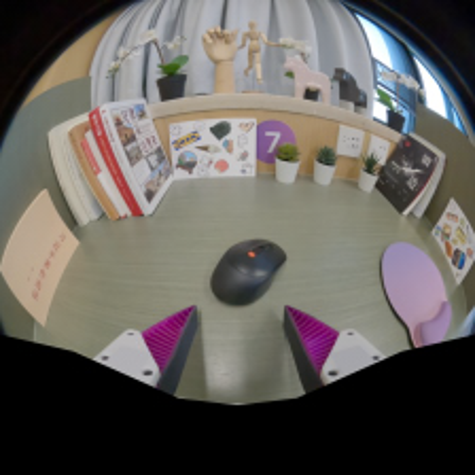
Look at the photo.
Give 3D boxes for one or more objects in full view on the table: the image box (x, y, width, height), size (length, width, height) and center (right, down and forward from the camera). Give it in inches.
black computer mouse: [210, 240, 76, 65], [3.7, 2.3, 1.6], [0.6, 1.6, 8.7] in

